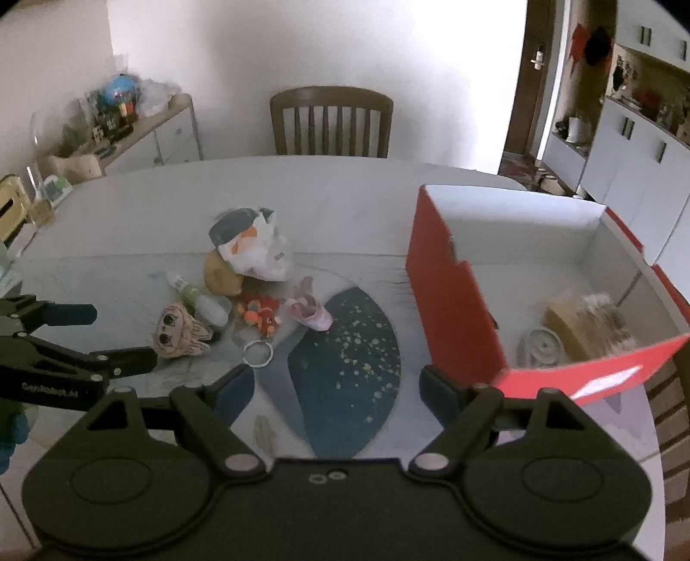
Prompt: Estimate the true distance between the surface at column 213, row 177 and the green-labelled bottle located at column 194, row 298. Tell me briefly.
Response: About 34.6cm, straight-line.

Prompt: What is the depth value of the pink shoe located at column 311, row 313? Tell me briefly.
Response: Looks like 30.1cm.

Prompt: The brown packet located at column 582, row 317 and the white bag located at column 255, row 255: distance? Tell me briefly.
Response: It's about 33.7cm.

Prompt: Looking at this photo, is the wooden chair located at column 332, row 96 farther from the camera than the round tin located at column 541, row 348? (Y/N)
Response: Y

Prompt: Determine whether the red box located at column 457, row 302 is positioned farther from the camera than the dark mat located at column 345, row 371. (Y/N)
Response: N

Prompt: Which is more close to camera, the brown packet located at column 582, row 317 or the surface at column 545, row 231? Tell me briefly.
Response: It's the brown packet located at column 582, row 317.

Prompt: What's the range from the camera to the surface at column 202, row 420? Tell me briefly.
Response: Roughly 7.1cm from the viewpoint.

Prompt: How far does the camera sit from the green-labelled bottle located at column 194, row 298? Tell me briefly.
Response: 28.9cm, roughly.

